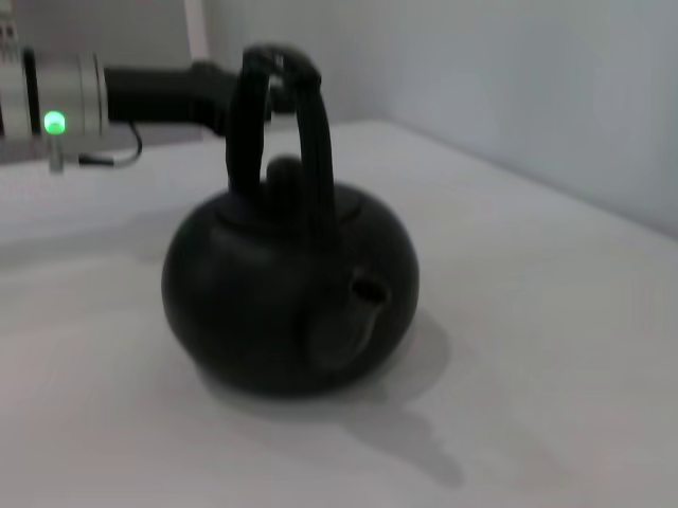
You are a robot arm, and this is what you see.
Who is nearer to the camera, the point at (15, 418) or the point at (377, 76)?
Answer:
It's the point at (15, 418).
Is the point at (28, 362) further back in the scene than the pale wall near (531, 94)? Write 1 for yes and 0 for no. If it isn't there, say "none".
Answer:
0
